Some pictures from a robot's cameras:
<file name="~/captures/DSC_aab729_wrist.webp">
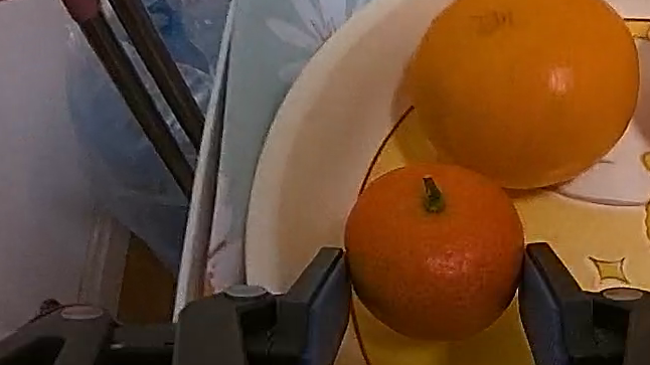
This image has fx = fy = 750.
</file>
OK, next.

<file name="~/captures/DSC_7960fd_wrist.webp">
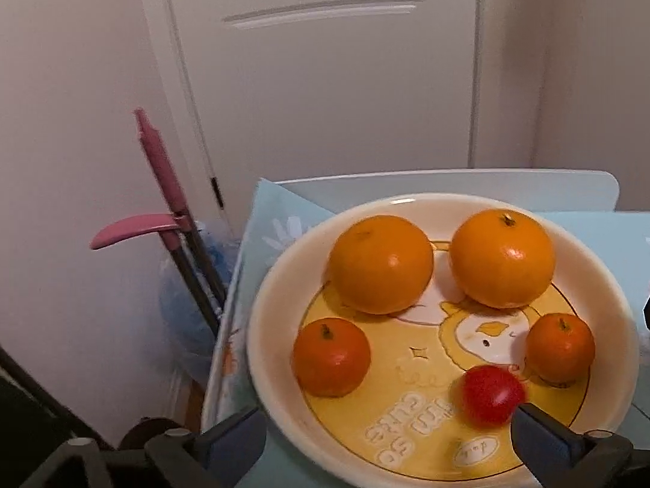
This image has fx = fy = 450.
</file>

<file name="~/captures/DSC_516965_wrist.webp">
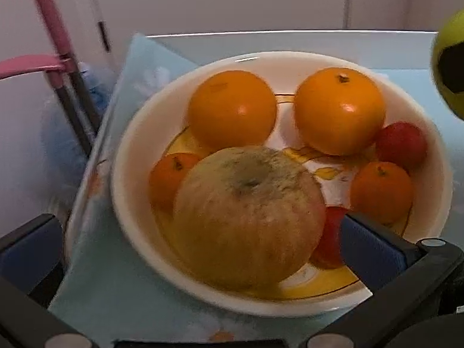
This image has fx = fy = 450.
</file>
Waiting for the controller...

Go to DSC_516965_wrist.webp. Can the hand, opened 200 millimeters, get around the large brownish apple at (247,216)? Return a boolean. True
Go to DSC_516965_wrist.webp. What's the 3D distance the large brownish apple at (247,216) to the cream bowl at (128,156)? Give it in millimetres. 107
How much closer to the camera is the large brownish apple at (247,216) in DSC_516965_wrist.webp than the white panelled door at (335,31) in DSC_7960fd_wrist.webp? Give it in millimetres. 776
